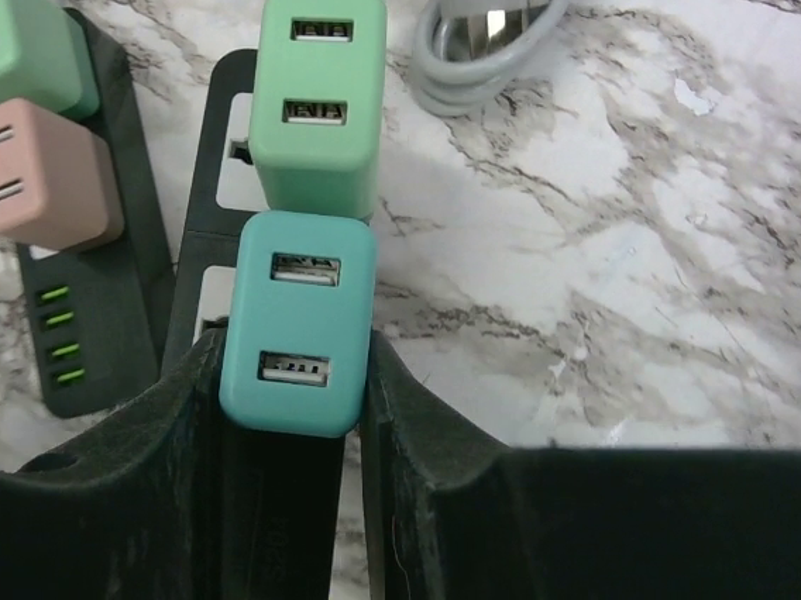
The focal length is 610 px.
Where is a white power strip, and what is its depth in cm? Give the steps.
Location: (240, 190)
Endpoints: (229, 114), (243, 211)
Size in the image = √((243 - 229)² + (211 - 114)²) = 98 px
True size ≈ 2.8 cm
Distance = focal length × true size / size in the image = 610 × 2.8 / 98 = 17.4 cm
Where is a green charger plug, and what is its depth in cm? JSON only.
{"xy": [16, 40], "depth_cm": 19.0}
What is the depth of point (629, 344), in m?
0.21
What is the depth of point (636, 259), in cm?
21.4
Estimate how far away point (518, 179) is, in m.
0.23
